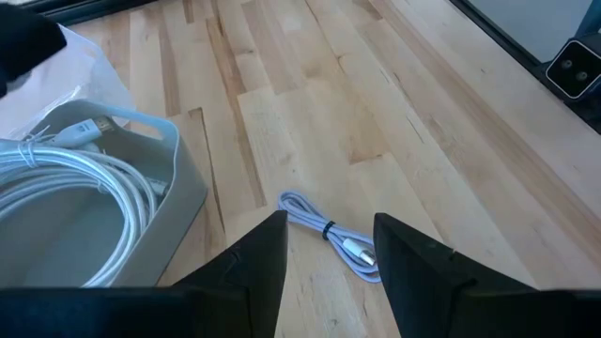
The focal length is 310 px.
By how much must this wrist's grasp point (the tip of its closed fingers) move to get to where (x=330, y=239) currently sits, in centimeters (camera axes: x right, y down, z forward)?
(1.2, 3.7, 14.3)

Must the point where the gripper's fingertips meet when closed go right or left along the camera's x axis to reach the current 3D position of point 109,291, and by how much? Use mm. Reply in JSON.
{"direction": "left", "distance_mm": 33}

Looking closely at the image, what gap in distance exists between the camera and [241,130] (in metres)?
0.337

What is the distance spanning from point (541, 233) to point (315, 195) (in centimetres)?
18.9

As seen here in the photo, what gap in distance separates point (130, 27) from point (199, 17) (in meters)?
0.112

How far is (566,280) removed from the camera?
225 millimetres

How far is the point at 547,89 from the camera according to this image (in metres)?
0.319

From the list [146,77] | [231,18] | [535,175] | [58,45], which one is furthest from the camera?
[231,18]

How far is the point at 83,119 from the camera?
27.6 cm

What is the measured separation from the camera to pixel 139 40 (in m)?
0.452

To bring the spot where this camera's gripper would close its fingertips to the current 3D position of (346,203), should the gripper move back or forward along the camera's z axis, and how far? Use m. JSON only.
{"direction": "forward", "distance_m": 0.169}

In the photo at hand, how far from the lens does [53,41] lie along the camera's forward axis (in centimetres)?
23.2

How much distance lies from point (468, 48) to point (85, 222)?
46.4 cm

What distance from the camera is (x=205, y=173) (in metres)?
0.313

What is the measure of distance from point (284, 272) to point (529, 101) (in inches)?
13.43

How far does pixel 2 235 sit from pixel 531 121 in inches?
19.53

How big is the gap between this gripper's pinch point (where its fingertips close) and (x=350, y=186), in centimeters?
18.0

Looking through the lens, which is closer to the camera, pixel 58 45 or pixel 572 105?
pixel 58 45

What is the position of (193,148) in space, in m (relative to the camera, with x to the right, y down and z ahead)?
(-0.119, -0.025, 0.332)

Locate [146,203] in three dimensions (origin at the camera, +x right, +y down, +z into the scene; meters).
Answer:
(-0.131, 0.026, 0.254)

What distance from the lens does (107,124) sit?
10.54 inches

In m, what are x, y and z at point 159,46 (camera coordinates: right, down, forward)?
(-0.209, -0.182, 0.438)

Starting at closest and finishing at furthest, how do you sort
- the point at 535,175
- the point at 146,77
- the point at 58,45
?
the point at 58,45 → the point at 535,175 → the point at 146,77

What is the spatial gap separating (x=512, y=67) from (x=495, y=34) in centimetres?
6.0

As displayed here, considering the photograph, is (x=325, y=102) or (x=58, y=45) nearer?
(x=58, y=45)

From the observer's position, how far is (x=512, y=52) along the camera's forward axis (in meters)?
0.353
